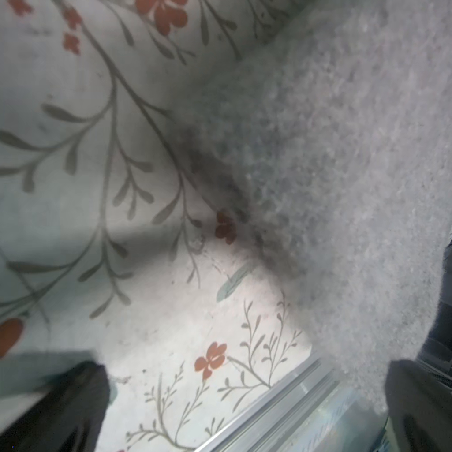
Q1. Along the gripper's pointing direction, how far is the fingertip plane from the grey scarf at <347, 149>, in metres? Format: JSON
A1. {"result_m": 0.020}

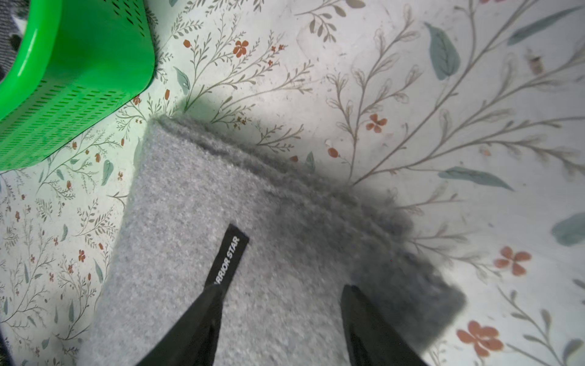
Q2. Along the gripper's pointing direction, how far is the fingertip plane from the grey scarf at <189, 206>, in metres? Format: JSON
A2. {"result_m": 0.061}

